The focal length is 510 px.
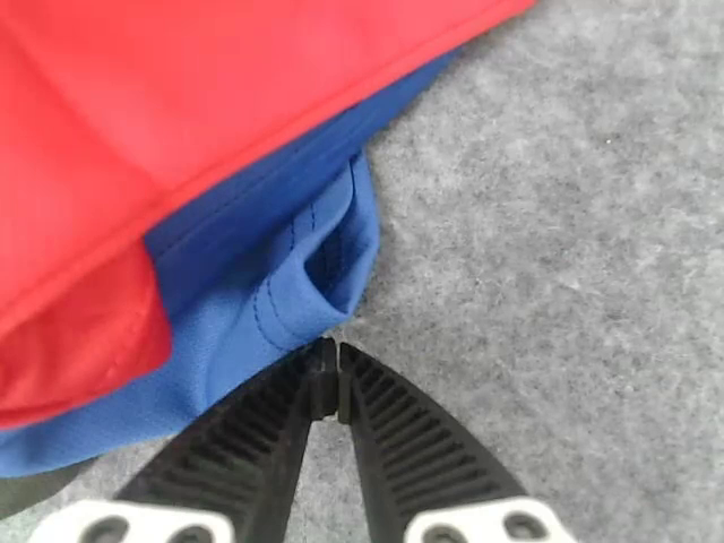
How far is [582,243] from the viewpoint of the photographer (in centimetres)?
13.5

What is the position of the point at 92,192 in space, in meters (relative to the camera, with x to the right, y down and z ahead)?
(-0.066, -0.019, 0.120)

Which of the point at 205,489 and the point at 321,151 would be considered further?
the point at 321,151

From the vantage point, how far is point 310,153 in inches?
5.34

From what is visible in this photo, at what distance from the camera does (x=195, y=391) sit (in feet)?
0.454

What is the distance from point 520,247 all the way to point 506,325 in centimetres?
2.1

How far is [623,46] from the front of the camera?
139mm

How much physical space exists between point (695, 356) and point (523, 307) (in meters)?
0.045

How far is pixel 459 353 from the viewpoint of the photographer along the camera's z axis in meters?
0.134

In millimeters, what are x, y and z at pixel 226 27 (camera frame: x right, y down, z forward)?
(-39, -65, 136)

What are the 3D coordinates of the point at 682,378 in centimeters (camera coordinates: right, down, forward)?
(7.9, 2.7, 13.1)

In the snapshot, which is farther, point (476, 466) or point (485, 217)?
point (485, 217)

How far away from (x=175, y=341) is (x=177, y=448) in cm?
5.8

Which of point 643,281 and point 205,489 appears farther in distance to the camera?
point 643,281

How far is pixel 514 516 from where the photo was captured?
0.242 ft

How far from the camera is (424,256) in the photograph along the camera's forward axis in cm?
13.6

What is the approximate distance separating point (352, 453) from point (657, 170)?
0.110m

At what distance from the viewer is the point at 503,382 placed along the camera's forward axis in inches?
5.21

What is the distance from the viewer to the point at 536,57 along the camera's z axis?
5.49 inches

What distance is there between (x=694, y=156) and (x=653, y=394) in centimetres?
6.4

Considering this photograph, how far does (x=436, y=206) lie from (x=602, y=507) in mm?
87
